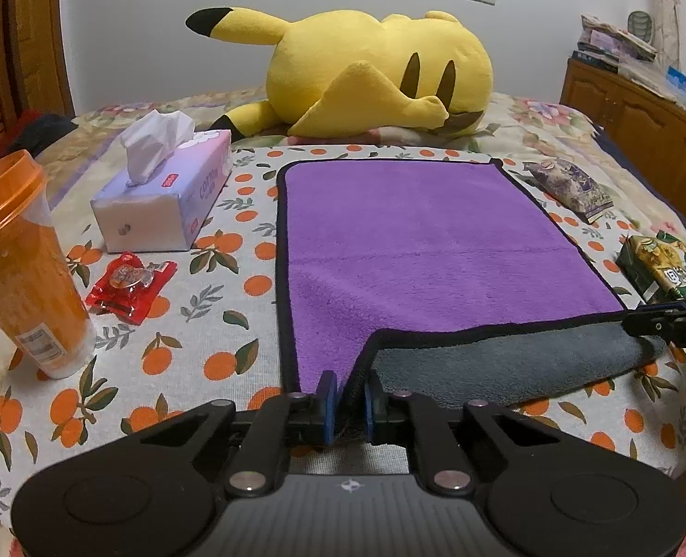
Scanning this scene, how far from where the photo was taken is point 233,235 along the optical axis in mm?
286

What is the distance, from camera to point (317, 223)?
0.298 meters

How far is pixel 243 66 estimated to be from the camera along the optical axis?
1.307m

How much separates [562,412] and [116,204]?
35.5 centimetres

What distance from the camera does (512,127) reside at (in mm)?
666

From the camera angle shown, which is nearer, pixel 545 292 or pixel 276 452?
pixel 276 452

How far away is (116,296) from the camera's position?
215 millimetres

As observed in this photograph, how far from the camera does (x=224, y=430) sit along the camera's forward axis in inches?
3.20

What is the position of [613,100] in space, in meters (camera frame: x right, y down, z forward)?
(1.237, -0.857, 1.071)

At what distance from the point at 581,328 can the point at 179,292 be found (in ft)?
0.966

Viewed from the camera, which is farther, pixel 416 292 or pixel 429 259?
pixel 429 259

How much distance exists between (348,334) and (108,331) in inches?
6.70

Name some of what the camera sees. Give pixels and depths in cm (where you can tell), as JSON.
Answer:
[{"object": "big yellow plush toy", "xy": [377, 74], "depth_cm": 39.5}, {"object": "wooden dresser", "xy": [642, 121]}, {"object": "tissue box", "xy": [163, 204], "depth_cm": 23.9}, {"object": "orange-print cloth", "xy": [172, 330], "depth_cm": 20.8}, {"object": "orange cup", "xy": [23, 265]}]

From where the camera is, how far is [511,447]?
0.064 metres

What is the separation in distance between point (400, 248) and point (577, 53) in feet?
6.305

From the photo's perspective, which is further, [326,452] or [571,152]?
[571,152]

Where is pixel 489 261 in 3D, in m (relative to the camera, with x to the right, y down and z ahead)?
(0.122, -0.016, 0.272)

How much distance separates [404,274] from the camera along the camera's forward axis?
0.829 ft
